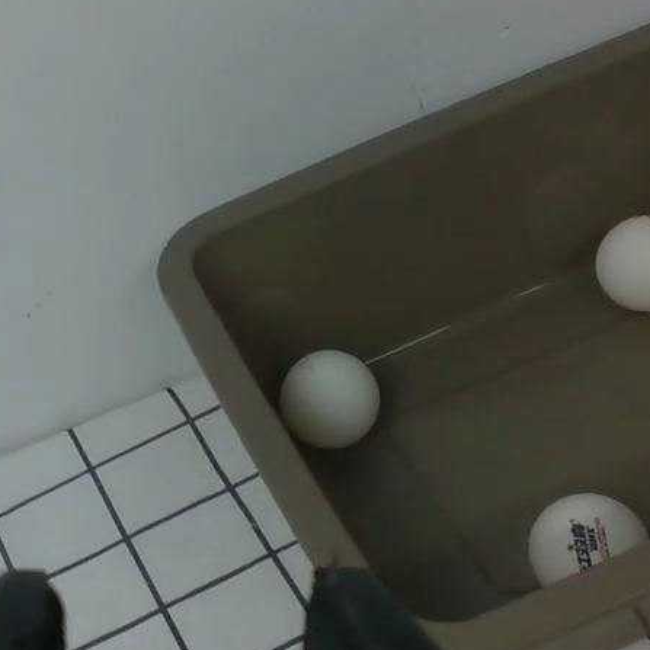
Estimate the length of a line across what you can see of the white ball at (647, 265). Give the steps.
Physical size ≈ 3.9 cm
Edge pixels: (647, 217), (647, 311)
Size in the image = 311 - 217 = 94 px
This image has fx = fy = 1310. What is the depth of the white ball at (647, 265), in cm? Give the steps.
Distance = focal length * physical size / size in the image = 1310 * 3.9 / 94 = 54.4 cm
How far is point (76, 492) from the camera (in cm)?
56.0
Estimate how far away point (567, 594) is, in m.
0.37
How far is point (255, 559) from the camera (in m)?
0.52
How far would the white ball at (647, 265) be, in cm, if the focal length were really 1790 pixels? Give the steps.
Distance = focal length * physical size / size in the image = 1790 * 3.9 / 94 = 74.3 cm
